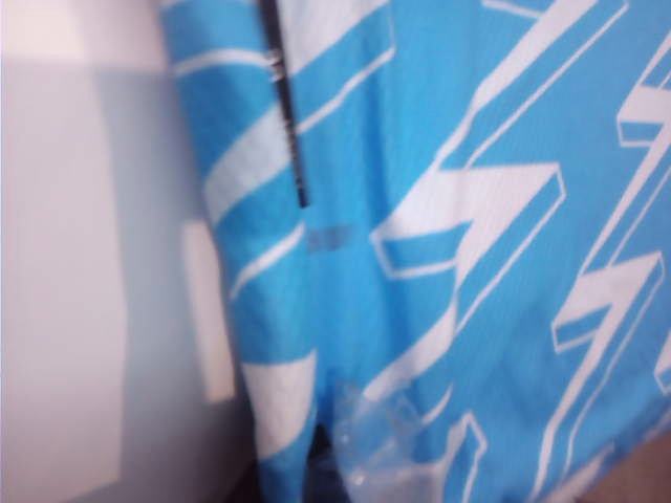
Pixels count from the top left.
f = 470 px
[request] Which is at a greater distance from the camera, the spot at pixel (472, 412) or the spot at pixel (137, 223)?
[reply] The spot at pixel (472, 412)
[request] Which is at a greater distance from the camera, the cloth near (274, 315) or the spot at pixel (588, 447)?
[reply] The spot at pixel (588, 447)
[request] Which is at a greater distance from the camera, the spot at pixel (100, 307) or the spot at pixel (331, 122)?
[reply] The spot at pixel (331, 122)
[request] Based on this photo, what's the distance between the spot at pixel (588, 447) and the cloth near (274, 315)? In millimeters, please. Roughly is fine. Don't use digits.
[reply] One hundred forty-three millimetres
